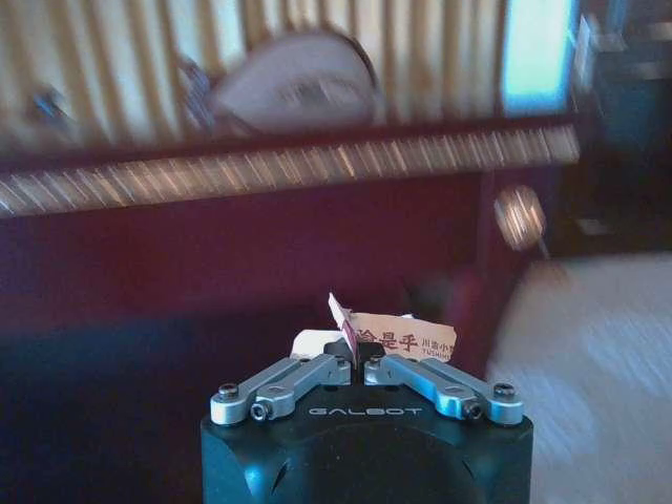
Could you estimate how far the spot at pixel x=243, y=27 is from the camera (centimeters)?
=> 171.4 centimeters
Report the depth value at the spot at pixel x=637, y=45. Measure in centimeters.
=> 145.3 centimeters
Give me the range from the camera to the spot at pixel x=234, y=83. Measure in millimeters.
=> 1487 millimeters
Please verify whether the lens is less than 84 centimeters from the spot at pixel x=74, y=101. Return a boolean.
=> False
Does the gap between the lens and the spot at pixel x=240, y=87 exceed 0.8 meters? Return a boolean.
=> True
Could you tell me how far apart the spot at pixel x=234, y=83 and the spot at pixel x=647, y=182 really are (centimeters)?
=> 168.4 centimeters
